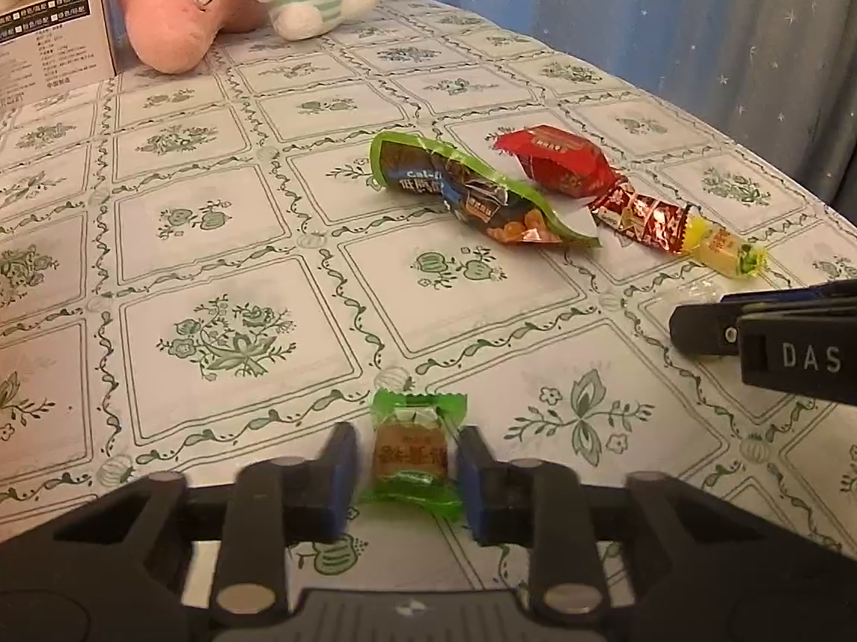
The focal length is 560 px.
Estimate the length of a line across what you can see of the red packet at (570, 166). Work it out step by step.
Actual size ≈ 5.8 cm
Edge pixels: (511, 131), (611, 191)
Size in pixels = √((611 - 511)² + (191 - 131)²) = 117 px
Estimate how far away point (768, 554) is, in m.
0.060
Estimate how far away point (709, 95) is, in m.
0.937
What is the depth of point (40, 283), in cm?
22.4
